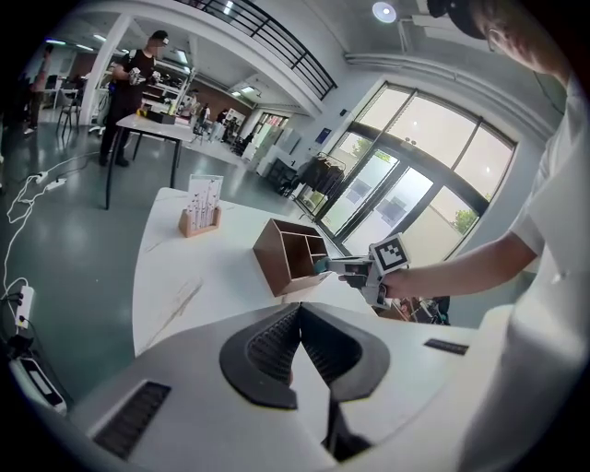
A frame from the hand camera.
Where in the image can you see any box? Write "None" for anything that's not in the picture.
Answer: (290, 255)
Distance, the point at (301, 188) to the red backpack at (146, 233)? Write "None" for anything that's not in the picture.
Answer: None
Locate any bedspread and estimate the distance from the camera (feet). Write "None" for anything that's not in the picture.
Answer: None
